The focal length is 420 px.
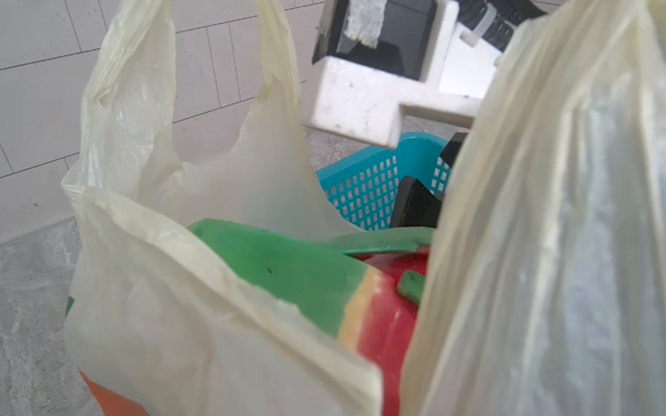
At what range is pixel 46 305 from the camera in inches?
17.30

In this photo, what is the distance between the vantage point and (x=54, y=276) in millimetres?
469

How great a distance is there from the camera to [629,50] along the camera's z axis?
0.194 ft

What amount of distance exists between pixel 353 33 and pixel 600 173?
0.285ft

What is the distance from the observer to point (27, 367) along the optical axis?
15.47 inches

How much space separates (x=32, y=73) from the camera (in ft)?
1.61

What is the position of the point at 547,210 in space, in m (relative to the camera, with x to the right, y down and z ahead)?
(0.030, 0.000, 0.060)

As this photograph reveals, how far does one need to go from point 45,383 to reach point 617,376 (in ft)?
1.48

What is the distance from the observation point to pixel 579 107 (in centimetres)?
6.0

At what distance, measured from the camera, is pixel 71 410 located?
1.193 feet

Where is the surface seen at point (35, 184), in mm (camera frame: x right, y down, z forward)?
(-387, -31, 548)

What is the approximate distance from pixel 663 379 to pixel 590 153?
0.03 meters

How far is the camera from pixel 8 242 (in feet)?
1.74

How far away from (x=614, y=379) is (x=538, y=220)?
21 mm

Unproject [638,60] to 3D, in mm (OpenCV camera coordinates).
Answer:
(43, -20, 58)

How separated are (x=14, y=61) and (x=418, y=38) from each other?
21.07 inches

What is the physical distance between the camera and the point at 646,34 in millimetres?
59

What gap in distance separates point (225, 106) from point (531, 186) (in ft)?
2.12
